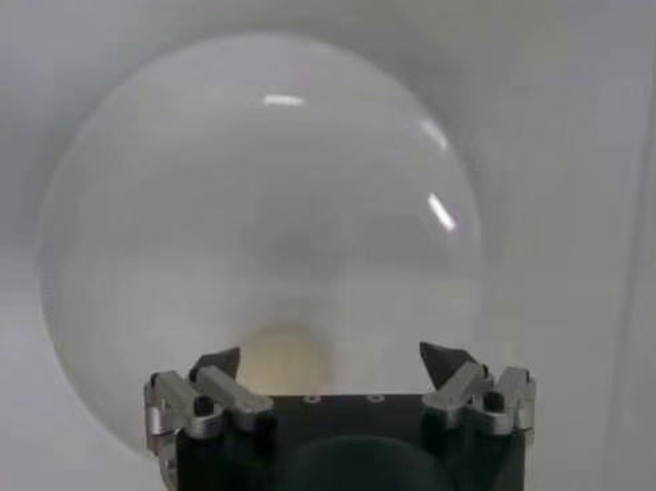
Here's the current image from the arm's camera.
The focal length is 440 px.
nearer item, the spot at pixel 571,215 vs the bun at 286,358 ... bun at 286,358
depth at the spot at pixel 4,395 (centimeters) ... 28.3
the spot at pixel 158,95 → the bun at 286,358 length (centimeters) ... 20.4
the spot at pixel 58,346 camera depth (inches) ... 11.1
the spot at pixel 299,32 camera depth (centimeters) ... 32.5
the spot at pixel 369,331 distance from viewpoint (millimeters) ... 350
